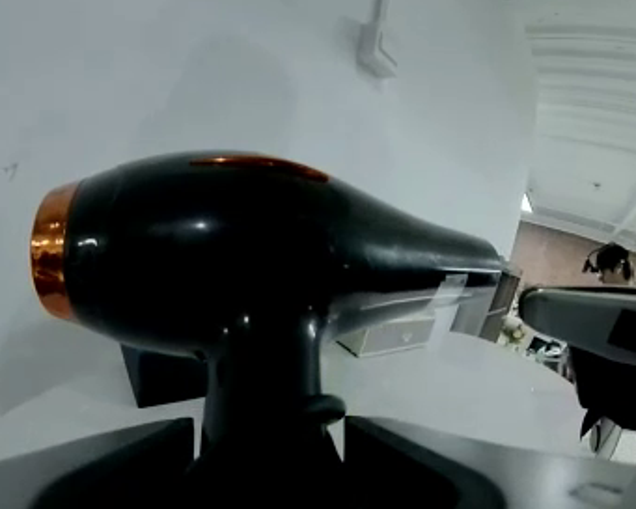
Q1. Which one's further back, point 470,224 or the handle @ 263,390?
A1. point 470,224

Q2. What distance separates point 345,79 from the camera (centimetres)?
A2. 49.9cm from the camera.

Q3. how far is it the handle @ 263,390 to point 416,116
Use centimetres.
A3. ~77.4cm

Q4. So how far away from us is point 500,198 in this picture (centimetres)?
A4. I'd say 146.6cm.

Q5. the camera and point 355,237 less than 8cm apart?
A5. No.

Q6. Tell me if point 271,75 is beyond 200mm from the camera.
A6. Yes.

